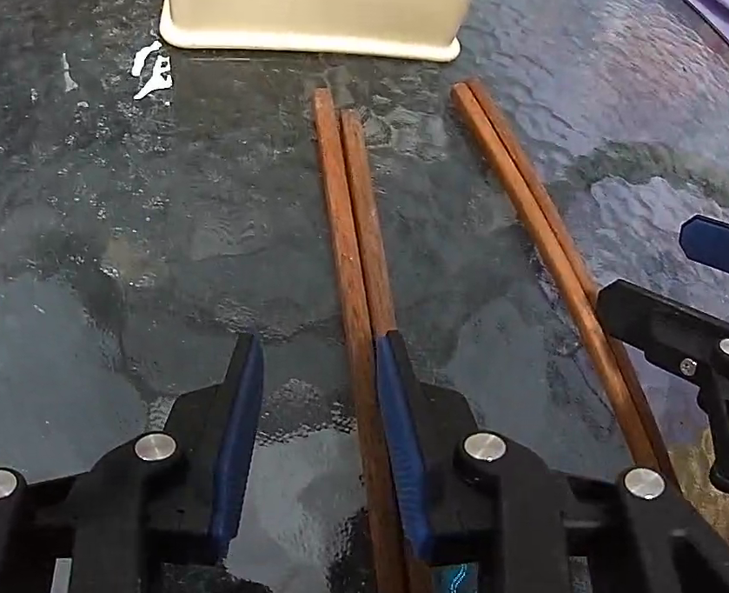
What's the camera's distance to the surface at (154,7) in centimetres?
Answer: 20.4 centimetres
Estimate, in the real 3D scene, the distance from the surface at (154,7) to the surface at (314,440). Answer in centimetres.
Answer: 20.0 centimetres
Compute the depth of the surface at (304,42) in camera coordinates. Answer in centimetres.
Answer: 20.1 centimetres
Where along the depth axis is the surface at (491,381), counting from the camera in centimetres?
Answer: 15.0 centimetres
